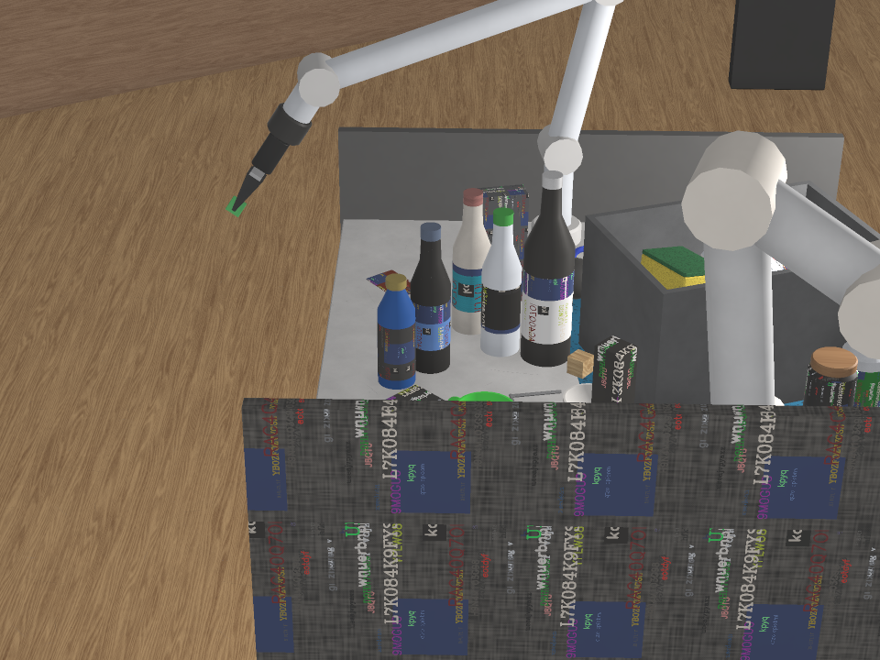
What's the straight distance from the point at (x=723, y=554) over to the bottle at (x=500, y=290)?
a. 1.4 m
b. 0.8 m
b. 0.8 m
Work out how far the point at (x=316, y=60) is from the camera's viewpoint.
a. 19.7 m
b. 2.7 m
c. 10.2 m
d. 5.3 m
b. 2.7 m
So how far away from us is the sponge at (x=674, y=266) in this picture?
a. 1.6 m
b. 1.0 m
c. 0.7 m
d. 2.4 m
d. 2.4 m
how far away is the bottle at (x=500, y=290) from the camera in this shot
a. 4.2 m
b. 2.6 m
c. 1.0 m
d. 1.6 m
b. 2.6 m
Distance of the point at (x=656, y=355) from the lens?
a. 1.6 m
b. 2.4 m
b. 2.4 m
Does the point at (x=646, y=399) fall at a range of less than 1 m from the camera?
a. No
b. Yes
a. No
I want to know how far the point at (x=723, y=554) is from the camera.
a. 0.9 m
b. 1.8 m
b. 1.8 m
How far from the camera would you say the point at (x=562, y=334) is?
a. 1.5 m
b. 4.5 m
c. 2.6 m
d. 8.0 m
c. 2.6 m
